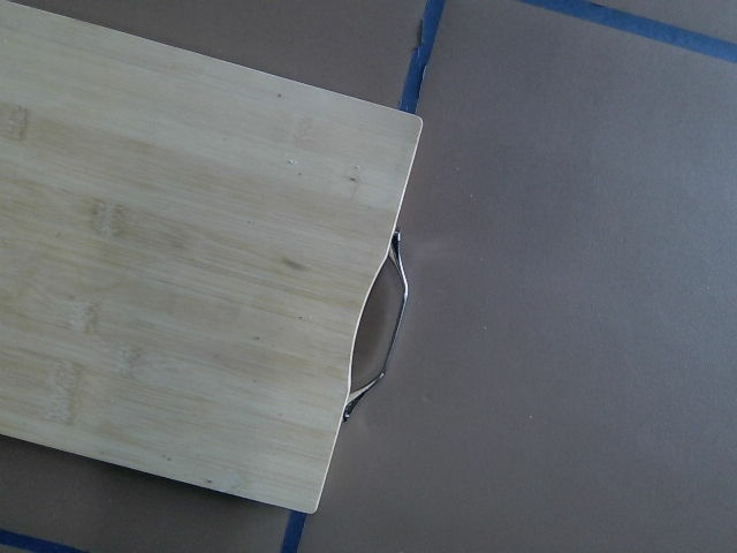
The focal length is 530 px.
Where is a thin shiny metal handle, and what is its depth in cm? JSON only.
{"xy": [395, 254], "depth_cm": 31.6}
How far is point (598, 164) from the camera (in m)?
0.313
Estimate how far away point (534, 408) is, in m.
0.327
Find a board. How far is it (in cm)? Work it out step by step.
Location: (200, 206)
Opposite edges: (102, 460), (212, 59)
Span in pixels = sqrt((212 - 102)^2 + (460 - 59)^2) = 416 px
True span ≈ 24.1 cm
Distance = focal length * true span / span in pixels = 530 * 24.1 / 416 = 30.7 cm
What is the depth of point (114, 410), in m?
0.310
